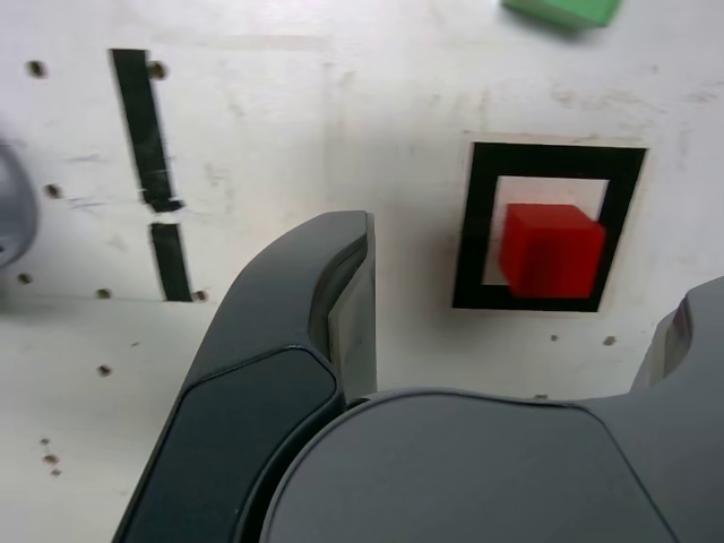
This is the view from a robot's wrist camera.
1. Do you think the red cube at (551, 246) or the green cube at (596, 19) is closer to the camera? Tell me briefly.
The green cube, I think.
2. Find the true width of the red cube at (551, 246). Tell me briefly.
Looks like 5.1 cm.
